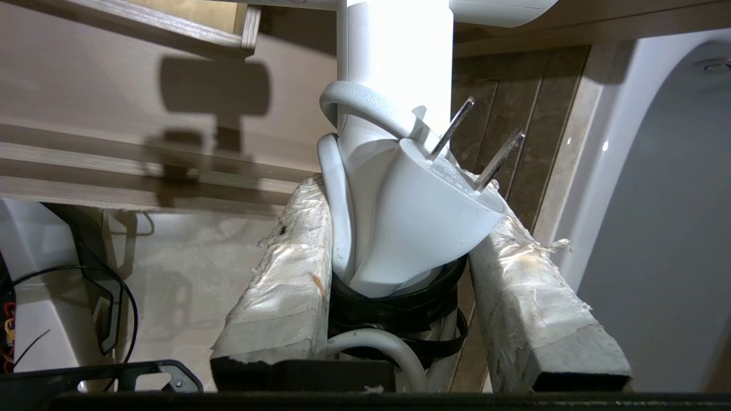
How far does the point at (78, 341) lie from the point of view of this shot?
about 0.608 meters
